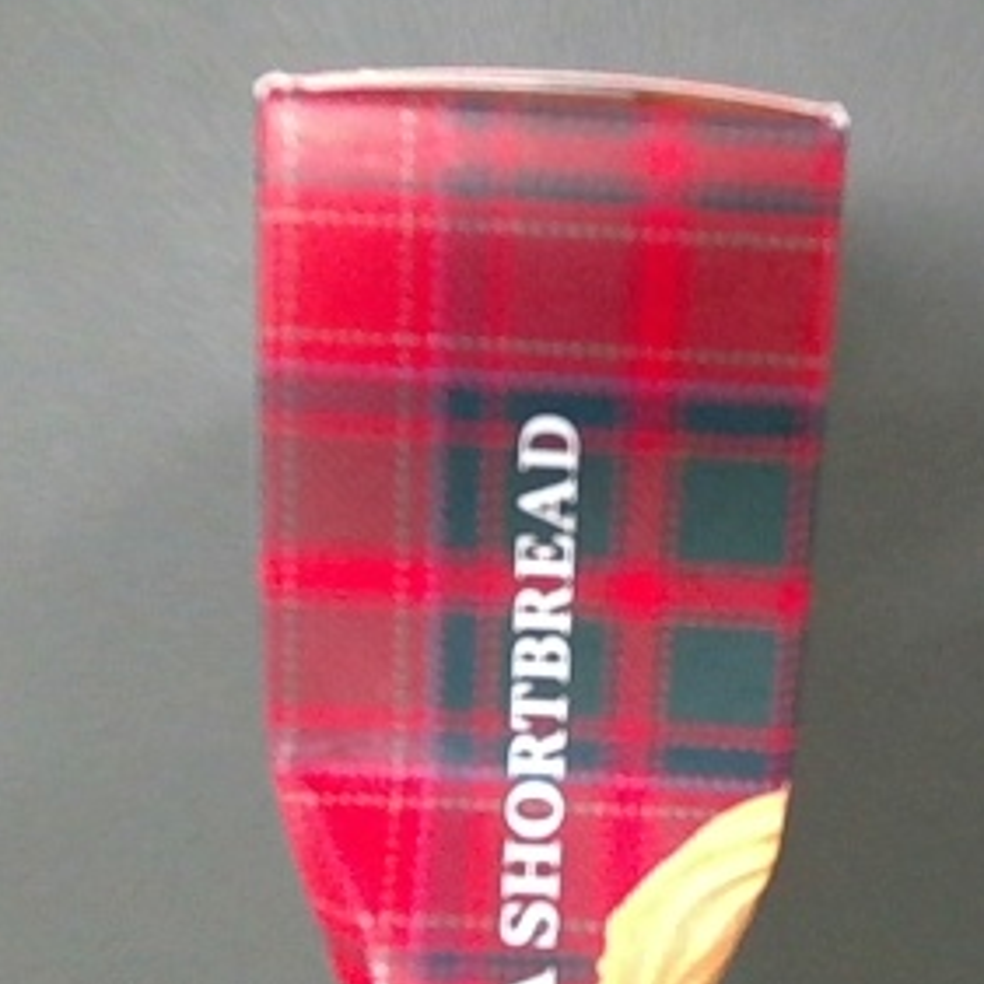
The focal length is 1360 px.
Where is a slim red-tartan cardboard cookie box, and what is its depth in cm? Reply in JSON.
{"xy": [551, 285], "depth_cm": 9.2}
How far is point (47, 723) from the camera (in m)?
0.295
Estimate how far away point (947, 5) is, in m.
0.255
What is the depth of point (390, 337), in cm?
9.2
